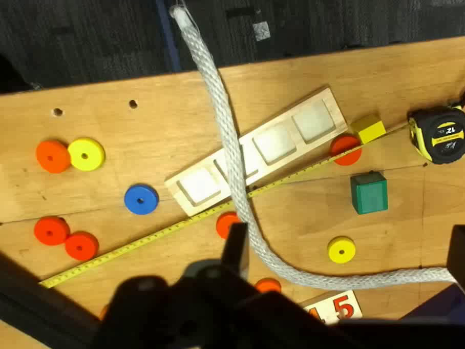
How wide is the green block seen at column 368, row 183, for grasping purposes, in cm?
Answer: 4.1 cm.
Out of the measuring tape strip seen at column 111, row 255 and the yellow block seen at column 368, row 127, which is closer in?
Answer: The yellow block.
Could you tell me how far apart the green block seen at column 368, row 183 and the measuring tape strip seen at column 111, row 255 really are, in cm?
Answer: 32.5 cm.
